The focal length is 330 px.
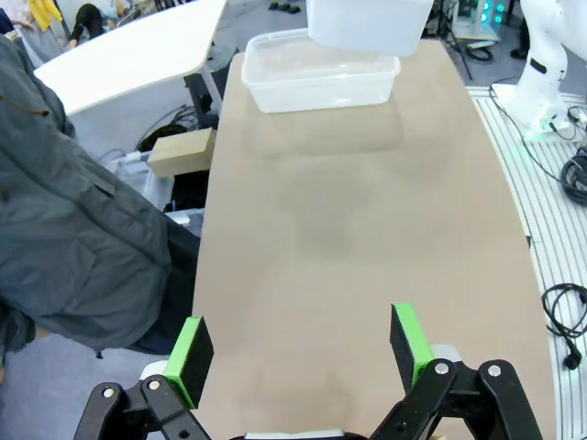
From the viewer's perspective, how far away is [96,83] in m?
0.958

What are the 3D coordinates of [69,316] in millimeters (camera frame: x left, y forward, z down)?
(400, 476, 162)

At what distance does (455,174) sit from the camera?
1.924 feet

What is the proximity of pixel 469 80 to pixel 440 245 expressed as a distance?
2015 millimetres

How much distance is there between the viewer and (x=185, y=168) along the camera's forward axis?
1684mm

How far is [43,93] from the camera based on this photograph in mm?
443

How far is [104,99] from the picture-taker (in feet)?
2.947

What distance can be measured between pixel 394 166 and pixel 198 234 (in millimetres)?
1193

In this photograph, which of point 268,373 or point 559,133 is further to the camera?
point 559,133

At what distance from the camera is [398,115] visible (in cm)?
67.3

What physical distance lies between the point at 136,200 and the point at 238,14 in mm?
2915

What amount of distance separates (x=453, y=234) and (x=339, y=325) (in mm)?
250

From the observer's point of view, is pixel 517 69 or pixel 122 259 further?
pixel 517 69

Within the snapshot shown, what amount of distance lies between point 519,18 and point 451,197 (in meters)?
3.327

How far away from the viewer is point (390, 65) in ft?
2.091

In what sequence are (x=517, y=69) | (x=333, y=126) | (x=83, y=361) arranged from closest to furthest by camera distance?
(x=333, y=126), (x=83, y=361), (x=517, y=69)

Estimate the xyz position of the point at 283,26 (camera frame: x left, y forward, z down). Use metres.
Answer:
(0.108, 2.500, -1.698)

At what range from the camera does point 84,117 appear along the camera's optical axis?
7.957ft

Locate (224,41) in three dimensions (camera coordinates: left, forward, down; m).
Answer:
(0.612, 2.491, -1.554)

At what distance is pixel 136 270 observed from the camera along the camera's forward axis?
22.72 inches

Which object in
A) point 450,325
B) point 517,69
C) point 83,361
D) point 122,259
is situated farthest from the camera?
point 517,69

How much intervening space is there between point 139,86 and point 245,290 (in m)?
0.740

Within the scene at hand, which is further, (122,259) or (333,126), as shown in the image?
(333,126)
